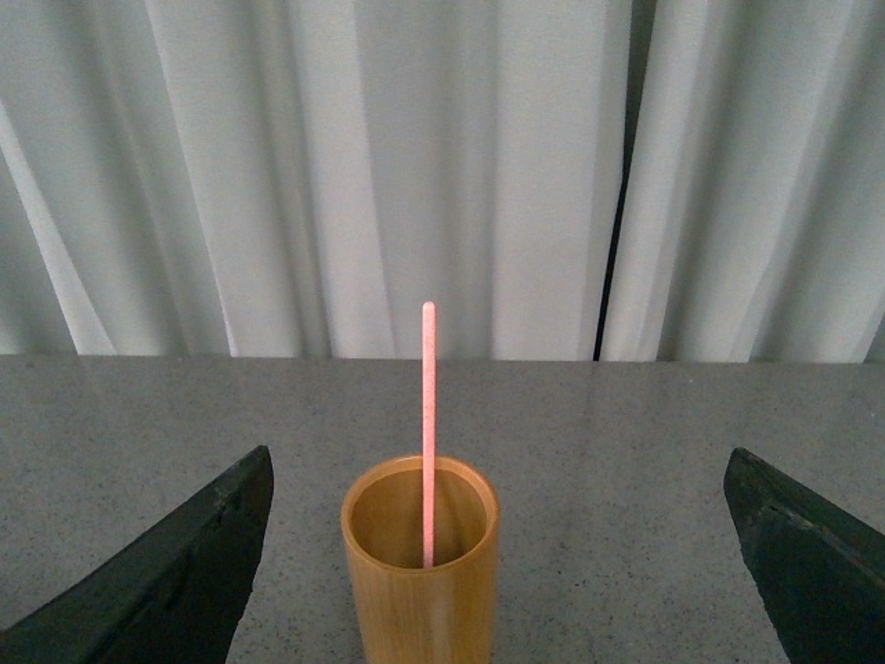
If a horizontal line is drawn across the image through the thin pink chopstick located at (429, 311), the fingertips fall below it.
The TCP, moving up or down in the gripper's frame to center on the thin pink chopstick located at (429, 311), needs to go 6.6 cm down.
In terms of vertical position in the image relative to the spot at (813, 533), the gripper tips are further up.
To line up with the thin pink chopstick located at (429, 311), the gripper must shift left.
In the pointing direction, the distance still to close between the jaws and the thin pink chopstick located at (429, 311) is 18.8 cm.
